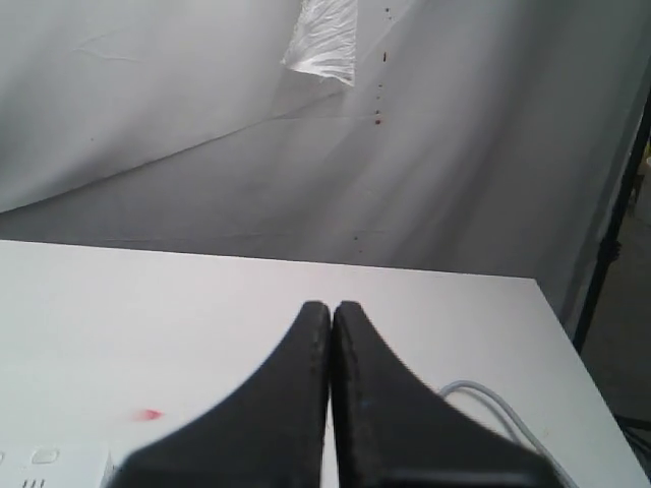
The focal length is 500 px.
Question: Order the surface at (180, 422) and the surface at (595, 190) by distance to the camera: which is closest?
Answer: The surface at (180, 422).

Question: What's the as-the-crow-flies distance from the surface at (180, 422) to the surface at (269, 190)?
Answer: About 57.7 centimeters.

Question: Please report the distance between the lens and the surface at (586, 169).
Answer: About 98.1 centimeters.

